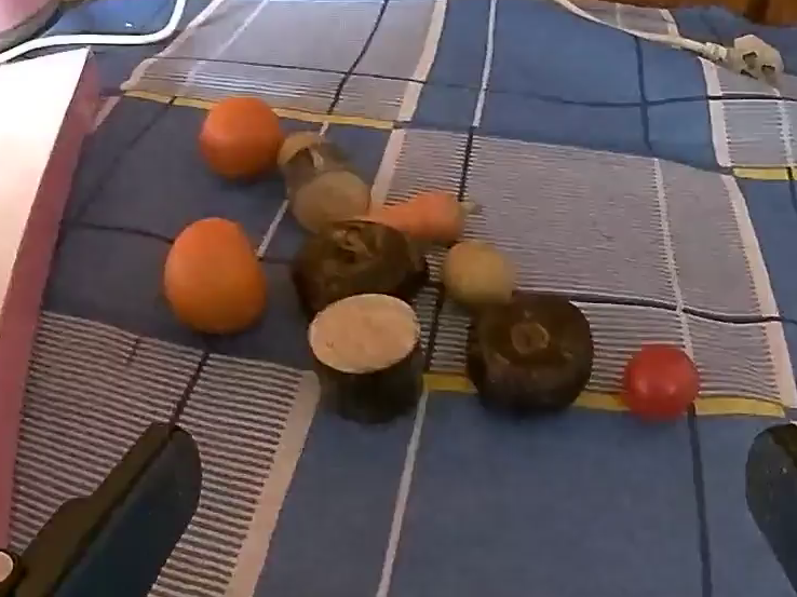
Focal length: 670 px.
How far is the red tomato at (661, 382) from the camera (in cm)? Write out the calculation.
Real size ≈ 2.5 cm
Edge pixels: (661, 343), (661, 419)
Size in pixels = 419 - 343 = 76 px
Depth = focal length × real size / size in pixels = 670 × 2.5 / 76 = 22.0 cm
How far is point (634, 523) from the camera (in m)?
0.18
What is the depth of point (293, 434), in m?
0.20
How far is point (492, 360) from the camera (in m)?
0.20
